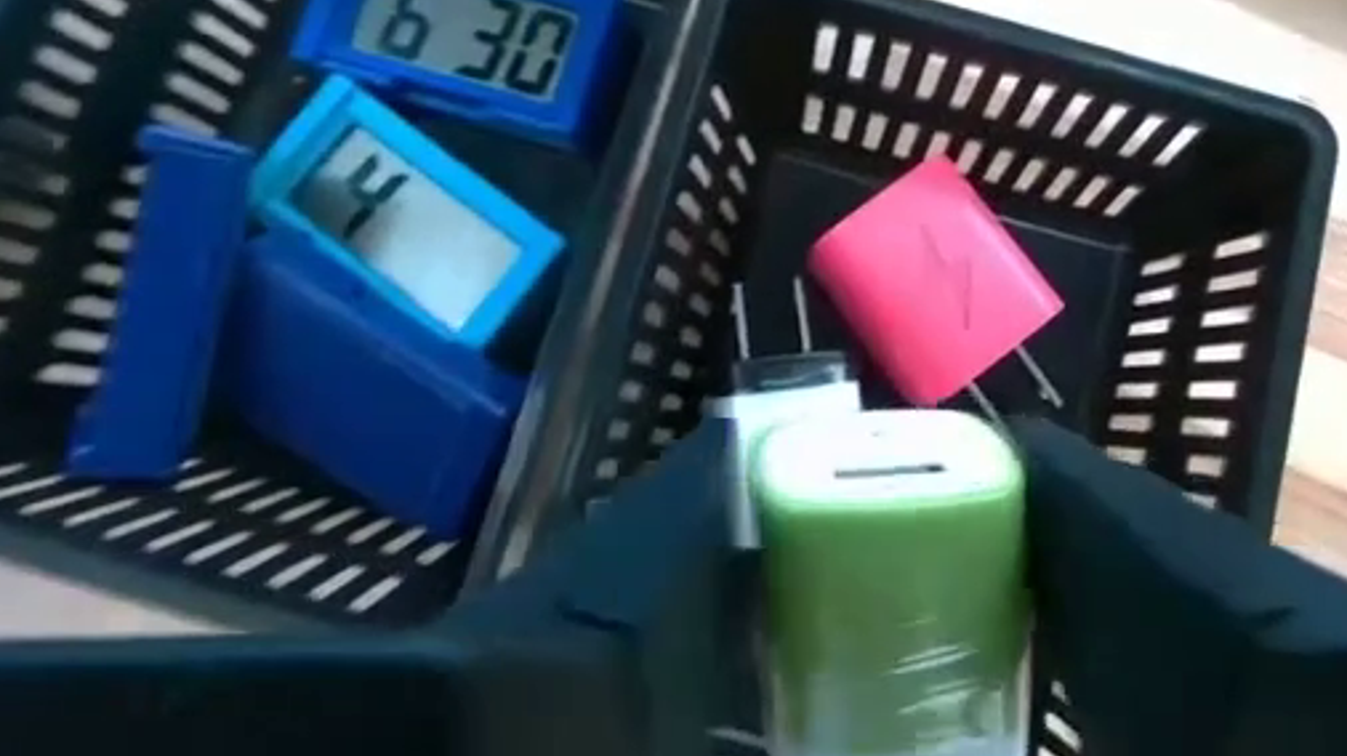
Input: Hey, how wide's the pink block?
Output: 1.3 inches
